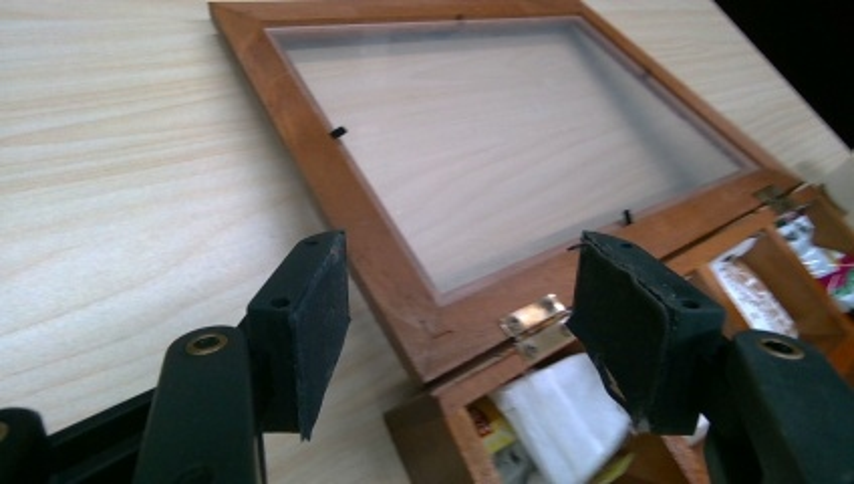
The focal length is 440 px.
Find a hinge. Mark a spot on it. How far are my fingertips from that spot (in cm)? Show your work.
Where the fingertips would meet: pixel (464, 271), depth: about 11.4 cm
Hinge: pixel (534, 323), depth: about 13.6 cm
Ahead = object depth - fingertip depth = 13.6 - 11.4 = 2.2 cm
Right of the fingertips: about 2.4 cm
Down from the fingertips: about 1.8 cm
Distance = sqrt(ahead^2 + right^2 + down^2) = sqrt(2.2^2 + 2.4^2 + 1.8^2) = 3.7 cm
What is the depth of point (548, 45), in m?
0.31
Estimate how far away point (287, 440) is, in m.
0.14
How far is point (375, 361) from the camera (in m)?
0.16
